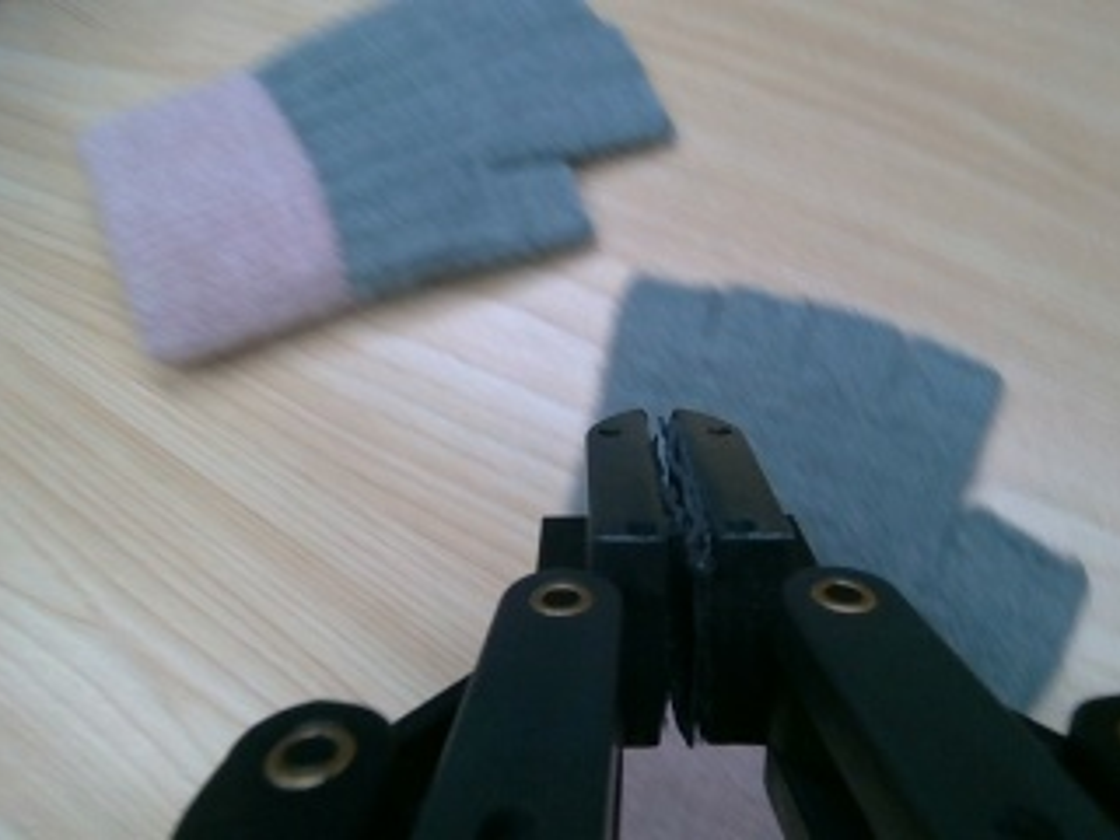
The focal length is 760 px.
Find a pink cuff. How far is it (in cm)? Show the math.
Location: (215, 218)
Edge pixels: (112, 254), (317, 182)
Span in pixels = √((317 − 112)² + (254 − 182)²) = 217 px
Physical span ≈ 5.2 cm
Depth = focal length × physical span ÷ span in pixels = 760 × 5.2 ÷ 217 = 18.2 cm
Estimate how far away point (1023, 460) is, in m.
0.177
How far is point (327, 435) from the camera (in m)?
0.183
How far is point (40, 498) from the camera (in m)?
0.179
